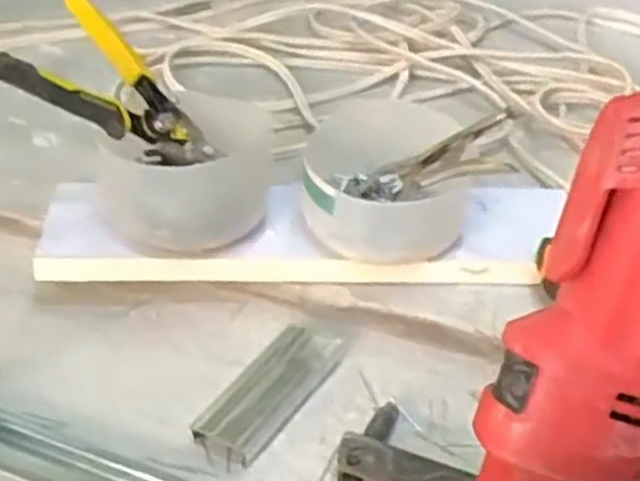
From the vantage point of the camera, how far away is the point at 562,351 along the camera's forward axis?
12.51 inches

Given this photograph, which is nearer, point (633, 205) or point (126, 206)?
point (633, 205)

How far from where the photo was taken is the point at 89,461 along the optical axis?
0.596 metres

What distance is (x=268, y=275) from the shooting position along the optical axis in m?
0.715

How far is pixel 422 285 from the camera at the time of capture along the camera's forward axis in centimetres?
72.5

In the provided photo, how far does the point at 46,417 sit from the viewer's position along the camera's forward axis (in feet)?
2.037

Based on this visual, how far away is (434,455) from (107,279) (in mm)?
302

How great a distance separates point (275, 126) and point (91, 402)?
0.384 meters

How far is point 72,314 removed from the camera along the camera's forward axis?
71.2 centimetres

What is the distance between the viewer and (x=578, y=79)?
100.7 cm

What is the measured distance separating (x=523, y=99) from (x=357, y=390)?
0.477m

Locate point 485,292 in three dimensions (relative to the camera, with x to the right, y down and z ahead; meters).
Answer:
(0.144, 0.046, 0.730)

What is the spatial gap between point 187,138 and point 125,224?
0.319ft

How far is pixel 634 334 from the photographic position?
0.310 meters

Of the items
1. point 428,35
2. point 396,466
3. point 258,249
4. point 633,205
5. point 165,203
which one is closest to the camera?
point 633,205

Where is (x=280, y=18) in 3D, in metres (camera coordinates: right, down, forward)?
(-0.051, -0.282, 1.086)

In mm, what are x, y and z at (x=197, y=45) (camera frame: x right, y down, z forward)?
(-148, -235, 1026)

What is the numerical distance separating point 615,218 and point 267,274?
1.406 ft

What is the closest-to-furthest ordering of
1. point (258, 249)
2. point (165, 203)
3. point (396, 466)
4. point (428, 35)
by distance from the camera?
point (396, 466) < point (165, 203) < point (258, 249) < point (428, 35)

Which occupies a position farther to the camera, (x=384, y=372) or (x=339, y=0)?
(x=339, y=0)

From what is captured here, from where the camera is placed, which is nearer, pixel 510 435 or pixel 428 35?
pixel 510 435

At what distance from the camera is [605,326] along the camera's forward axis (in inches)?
12.36

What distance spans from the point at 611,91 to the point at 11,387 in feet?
2.428
